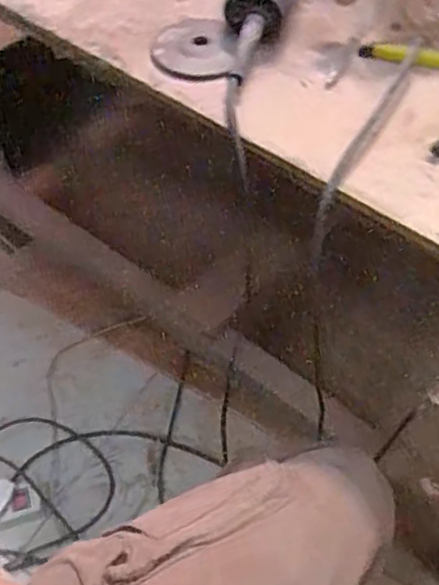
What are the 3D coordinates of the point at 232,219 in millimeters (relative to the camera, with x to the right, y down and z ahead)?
(24, -135, 1162)

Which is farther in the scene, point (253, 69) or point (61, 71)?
point (61, 71)

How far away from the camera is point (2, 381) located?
3.791 ft

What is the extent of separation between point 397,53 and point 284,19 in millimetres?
107

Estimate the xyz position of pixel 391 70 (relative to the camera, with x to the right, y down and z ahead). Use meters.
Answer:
(0.144, -0.186, 0.526)

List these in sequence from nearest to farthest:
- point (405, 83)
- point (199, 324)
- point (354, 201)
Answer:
point (354, 201), point (405, 83), point (199, 324)

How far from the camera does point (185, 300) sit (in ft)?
3.902

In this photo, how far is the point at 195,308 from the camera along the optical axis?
46.35 inches

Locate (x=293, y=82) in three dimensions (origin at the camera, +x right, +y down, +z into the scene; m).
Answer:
(0.062, -0.178, 0.532)

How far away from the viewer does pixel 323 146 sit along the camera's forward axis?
488mm

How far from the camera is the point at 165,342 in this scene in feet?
3.872

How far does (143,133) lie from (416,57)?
735 mm

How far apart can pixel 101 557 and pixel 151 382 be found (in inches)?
27.19

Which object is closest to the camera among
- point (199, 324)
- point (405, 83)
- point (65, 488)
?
point (405, 83)

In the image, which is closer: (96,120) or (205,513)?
(205,513)

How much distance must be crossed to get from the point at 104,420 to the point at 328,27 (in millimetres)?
776

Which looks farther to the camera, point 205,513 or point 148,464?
point 148,464

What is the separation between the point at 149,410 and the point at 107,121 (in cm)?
56.7

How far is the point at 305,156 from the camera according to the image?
19.44 inches

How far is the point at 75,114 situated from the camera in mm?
1232

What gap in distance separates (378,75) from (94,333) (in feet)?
2.713

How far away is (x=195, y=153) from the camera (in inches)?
46.31

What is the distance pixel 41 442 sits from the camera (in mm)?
1071
